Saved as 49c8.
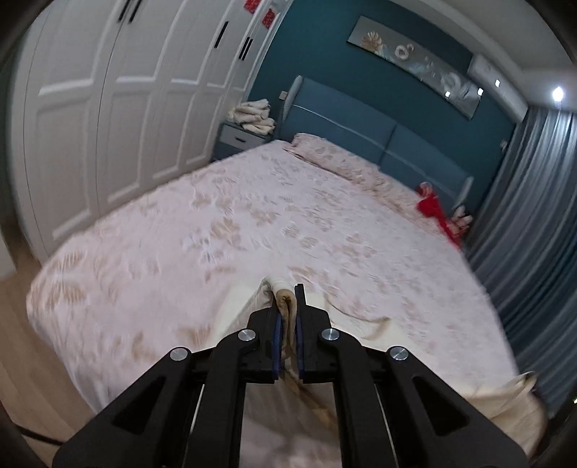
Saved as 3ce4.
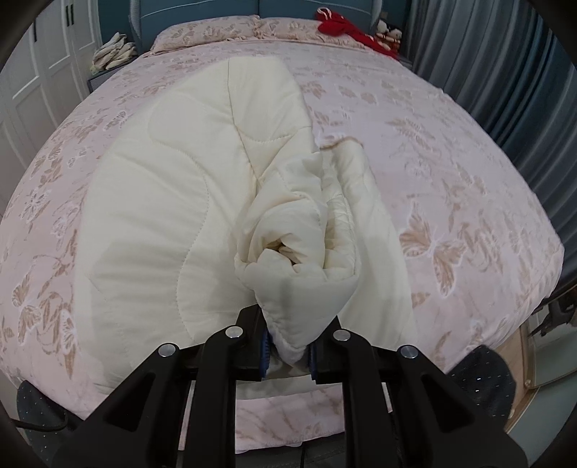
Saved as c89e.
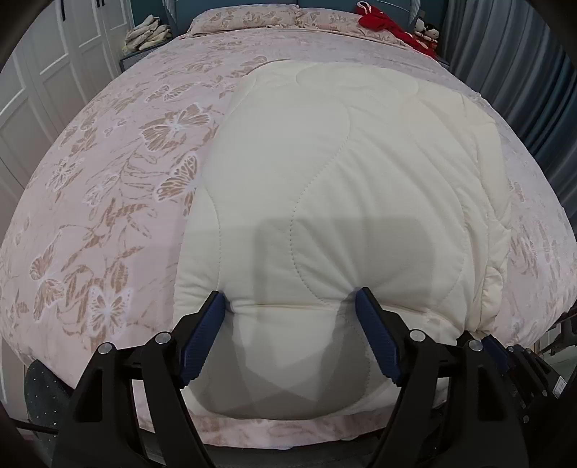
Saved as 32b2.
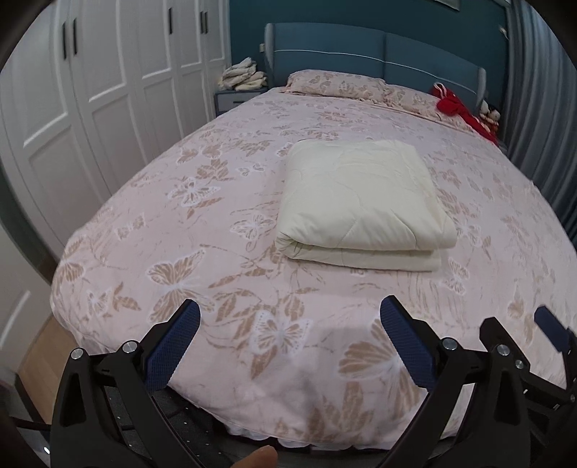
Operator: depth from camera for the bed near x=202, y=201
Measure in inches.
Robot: 16.6
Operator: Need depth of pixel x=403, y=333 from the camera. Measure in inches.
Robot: 3.2
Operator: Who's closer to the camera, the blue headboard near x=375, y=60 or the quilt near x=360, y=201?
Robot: quilt
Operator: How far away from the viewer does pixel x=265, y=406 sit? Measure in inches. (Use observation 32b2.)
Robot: 7.2
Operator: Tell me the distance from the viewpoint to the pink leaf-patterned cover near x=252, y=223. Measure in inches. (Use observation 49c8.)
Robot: 25.0
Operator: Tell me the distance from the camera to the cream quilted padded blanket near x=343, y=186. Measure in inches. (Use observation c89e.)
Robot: 4.3
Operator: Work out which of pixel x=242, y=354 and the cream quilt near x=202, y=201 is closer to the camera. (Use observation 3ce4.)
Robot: pixel x=242, y=354
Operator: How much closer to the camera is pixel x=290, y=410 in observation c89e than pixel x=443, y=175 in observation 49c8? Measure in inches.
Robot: 61.3
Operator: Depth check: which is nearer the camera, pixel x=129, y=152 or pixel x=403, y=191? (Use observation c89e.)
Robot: pixel x=403, y=191
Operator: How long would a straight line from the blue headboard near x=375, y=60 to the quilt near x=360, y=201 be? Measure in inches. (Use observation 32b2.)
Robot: 67.7
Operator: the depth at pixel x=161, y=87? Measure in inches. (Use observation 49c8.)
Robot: 33.8
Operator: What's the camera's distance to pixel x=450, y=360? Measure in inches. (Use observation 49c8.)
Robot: 17.8
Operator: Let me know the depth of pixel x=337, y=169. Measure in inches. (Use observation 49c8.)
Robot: 58.0
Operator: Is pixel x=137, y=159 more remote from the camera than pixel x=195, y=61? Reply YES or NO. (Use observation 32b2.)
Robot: NO
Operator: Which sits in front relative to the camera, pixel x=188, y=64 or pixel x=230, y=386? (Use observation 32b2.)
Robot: pixel x=230, y=386
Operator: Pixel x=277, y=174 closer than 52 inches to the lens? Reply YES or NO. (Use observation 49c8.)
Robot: YES
